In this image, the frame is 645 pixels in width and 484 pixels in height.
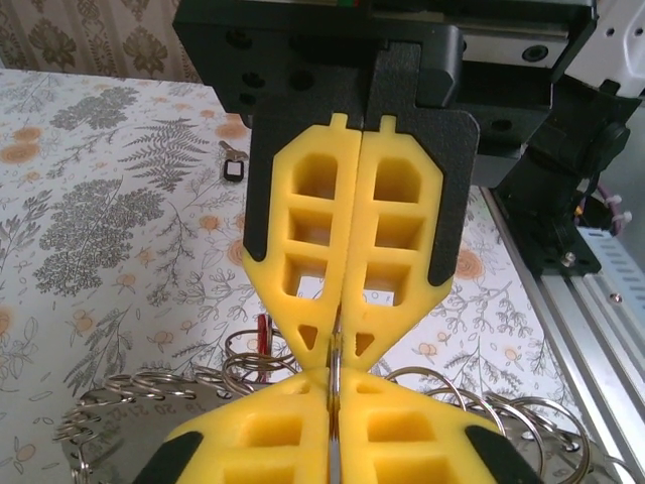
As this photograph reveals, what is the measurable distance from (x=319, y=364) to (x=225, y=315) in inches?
9.24

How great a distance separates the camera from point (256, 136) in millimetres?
93

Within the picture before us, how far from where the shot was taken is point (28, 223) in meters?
0.366

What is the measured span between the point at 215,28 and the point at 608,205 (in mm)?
505

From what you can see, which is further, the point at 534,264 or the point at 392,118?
the point at 534,264

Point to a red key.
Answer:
(262, 334)

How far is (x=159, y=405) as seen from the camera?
9.52 inches

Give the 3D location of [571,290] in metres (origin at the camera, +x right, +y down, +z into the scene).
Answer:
(0.231, 0.045, 0.365)

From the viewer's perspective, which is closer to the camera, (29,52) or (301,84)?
(301,84)

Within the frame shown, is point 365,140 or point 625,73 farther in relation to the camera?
point 625,73

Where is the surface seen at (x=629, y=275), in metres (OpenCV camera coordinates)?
(0.300, 0.033, 0.384)

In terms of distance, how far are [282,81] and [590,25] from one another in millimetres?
76

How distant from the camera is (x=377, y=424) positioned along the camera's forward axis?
0.072 meters

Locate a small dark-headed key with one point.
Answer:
[234, 164]

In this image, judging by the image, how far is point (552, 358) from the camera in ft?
1.019

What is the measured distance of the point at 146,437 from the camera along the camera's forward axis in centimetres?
23.3

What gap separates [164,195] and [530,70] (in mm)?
378

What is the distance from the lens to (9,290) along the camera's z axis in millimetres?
313

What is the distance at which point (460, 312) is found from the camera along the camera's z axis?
0.335 meters
